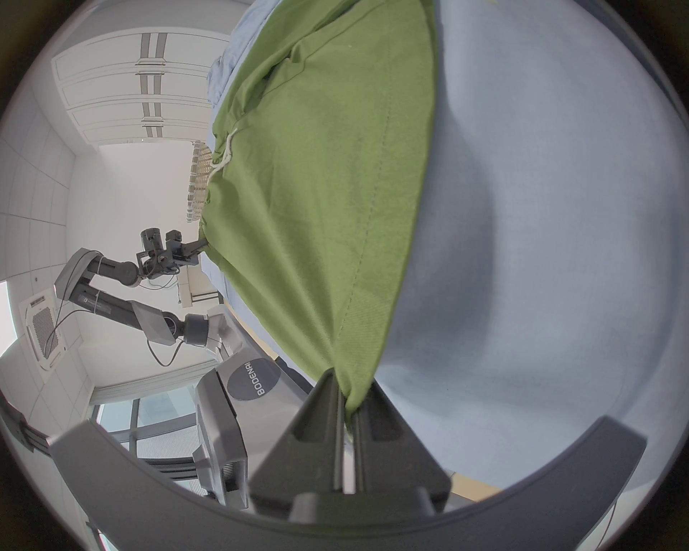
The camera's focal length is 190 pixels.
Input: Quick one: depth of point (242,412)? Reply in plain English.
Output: Point (242,412) sits 169 mm from the camera.
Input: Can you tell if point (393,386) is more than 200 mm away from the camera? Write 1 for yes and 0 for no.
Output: 0
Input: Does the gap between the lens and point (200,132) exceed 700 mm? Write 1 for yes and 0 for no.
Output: 1
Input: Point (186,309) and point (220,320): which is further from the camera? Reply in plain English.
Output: Of point (186,309) and point (220,320), the one sitting further away is point (186,309).
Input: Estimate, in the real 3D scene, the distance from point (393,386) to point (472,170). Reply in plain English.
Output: Measured in 3D, the distance from point (393,386) to point (472,170) is 114 mm.
